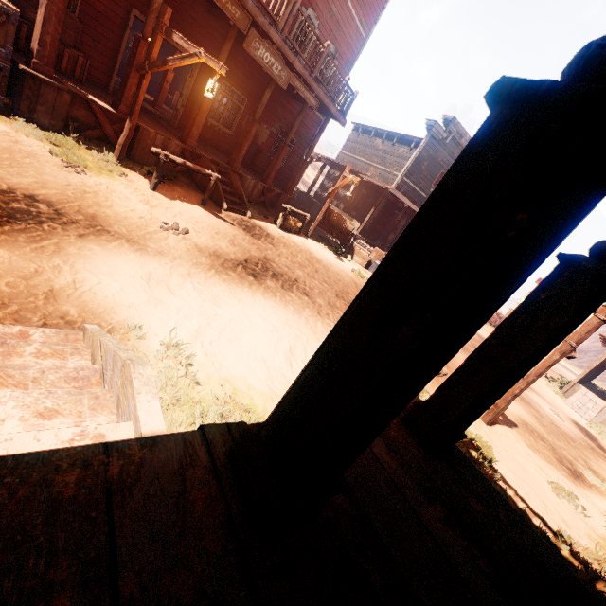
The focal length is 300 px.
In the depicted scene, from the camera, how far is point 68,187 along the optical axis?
4.92 metres

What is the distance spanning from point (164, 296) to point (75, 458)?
307cm

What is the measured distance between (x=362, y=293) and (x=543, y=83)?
678 mm

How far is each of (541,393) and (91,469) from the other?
54.7ft

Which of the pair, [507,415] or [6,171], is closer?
[6,171]

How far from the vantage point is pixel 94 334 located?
7.38 ft

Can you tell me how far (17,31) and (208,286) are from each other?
7.44 m

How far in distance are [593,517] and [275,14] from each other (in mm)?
13469

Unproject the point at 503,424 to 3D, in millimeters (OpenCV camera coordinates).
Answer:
(4606, 2798, 6969)

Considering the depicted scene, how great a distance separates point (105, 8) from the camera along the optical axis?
8094mm

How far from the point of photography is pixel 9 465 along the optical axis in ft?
3.04

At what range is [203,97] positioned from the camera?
8.66 m

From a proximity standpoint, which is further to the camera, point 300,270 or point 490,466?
point 300,270

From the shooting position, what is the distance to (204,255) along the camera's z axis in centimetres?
569

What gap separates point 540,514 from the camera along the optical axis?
4535 mm

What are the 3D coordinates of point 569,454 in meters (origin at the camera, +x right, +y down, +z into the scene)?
(6.97, 3.97, 7.92)

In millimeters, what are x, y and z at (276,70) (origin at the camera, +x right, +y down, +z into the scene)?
(-813, -7007, 9133)

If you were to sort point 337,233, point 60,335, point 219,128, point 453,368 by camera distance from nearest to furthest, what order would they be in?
point 60,335
point 453,368
point 219,128
point 337,233

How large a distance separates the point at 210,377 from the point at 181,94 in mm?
11840

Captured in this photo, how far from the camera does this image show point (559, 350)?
5734 millimetres

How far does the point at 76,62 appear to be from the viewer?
744 centimetres

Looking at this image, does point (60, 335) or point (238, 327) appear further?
point (238, 327)

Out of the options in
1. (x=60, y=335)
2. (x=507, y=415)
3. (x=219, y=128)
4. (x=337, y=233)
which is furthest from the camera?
(x=337, y=233)
